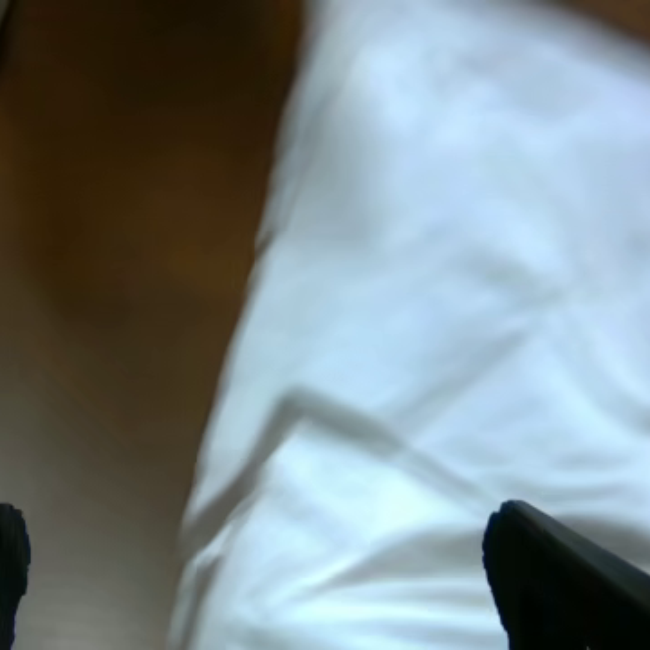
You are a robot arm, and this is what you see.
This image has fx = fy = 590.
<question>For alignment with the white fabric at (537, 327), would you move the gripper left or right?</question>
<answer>right</answer>
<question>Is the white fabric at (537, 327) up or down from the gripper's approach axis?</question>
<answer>down</answer>
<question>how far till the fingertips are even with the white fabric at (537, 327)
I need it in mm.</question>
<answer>192</answer>
